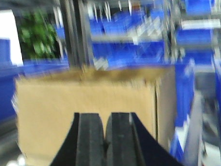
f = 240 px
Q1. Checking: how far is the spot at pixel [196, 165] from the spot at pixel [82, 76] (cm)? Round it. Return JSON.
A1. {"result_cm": 41}

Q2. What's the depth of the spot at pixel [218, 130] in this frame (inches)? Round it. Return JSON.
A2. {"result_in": 29}

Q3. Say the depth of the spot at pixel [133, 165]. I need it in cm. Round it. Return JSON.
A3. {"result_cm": 8}

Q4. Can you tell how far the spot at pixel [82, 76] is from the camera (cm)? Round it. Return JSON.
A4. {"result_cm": 76}

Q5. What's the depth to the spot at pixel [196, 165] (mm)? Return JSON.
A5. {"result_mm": 513}

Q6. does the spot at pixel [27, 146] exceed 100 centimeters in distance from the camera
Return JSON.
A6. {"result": false}

